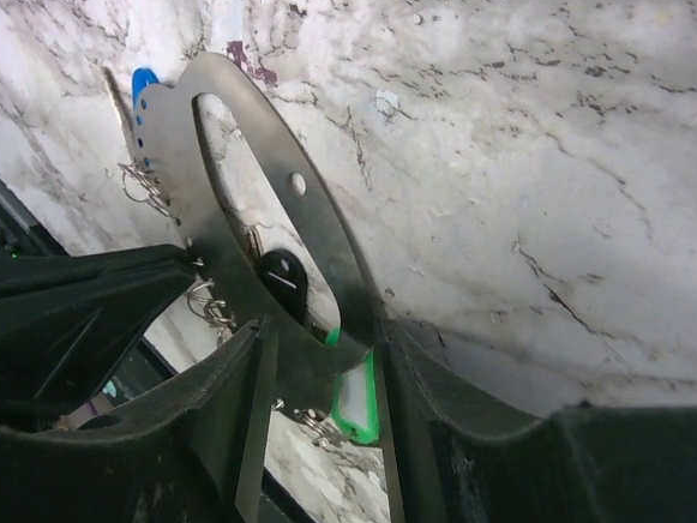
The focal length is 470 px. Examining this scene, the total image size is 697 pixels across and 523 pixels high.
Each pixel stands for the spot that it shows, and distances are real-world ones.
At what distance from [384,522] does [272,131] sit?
164mm

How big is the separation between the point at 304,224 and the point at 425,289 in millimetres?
49

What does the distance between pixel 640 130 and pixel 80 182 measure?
30.0cm

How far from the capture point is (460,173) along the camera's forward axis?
0.116 metres

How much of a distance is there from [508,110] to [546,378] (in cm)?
6.7

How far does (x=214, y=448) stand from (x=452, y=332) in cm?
7.4

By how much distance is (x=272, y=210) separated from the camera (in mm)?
170

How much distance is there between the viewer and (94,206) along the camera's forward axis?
290 millimetres

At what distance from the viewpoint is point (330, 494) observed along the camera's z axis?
22.0 cm

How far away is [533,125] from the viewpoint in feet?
0.329

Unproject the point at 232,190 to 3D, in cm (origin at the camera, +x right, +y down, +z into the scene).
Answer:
(-4.5, -2.8, 18.3)

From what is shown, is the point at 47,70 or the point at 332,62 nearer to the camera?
the point at 332,62

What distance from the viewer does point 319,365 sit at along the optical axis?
182mm

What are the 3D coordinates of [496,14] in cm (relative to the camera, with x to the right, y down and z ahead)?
(3.0, -5.1, 9.7)

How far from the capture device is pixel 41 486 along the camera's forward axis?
0.144 feet

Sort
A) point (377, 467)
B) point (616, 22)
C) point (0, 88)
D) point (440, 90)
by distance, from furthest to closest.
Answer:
point (0, 88)
point (377, 467)
point (440, 90)
point (616, 22)

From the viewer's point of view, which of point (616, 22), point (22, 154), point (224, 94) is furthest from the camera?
point (22, 154)

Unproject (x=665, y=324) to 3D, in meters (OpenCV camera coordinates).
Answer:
(0.065, 0.013, 0.097)

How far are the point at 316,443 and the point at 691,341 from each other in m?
0.158

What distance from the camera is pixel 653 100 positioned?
0.085 meters

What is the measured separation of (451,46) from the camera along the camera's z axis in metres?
0.106

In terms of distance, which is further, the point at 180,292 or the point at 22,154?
the point at 22,154
